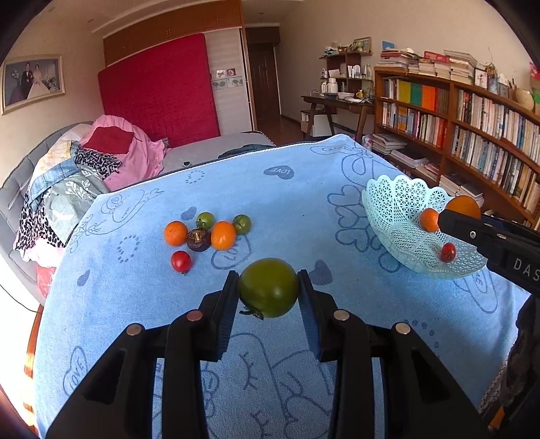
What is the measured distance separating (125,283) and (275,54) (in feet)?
19.528

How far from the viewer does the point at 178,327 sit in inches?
2.67

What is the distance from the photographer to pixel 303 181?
0.417m

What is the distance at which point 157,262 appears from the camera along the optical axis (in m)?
0.277

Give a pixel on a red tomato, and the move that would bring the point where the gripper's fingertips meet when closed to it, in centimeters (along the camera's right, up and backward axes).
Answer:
(181, 261), offset (-11.3, -1.6, -12.4)

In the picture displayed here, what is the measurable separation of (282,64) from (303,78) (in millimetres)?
1306

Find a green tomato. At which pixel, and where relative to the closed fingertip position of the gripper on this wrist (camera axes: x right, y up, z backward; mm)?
(268,287), offset (1, 1, 26)

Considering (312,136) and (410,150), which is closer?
(410,150)

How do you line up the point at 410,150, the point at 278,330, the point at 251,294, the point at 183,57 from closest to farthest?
the point at 251,294, the point at 278,330, the point at 410,150, the point at 183,57

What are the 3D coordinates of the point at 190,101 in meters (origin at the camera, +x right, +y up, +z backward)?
(-1.127, 1.764, -2.504)

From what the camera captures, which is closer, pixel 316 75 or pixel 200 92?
pixel 200 92

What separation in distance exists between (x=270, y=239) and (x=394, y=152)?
1750mm

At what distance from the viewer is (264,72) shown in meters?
4.410

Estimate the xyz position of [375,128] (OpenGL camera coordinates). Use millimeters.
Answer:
(1010, 885, -1613)

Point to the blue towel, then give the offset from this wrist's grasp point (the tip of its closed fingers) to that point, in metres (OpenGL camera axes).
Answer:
[134, 303], offset (-0.177, -0.073, -0.090)

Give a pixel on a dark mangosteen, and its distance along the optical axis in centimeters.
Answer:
(198, 238), 28.5 centimeters

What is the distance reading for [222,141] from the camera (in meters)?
2.045

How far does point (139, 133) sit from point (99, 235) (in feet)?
6.233

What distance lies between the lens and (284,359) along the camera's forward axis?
173mm

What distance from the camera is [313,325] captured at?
7.9 cm

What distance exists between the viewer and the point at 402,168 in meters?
1.486
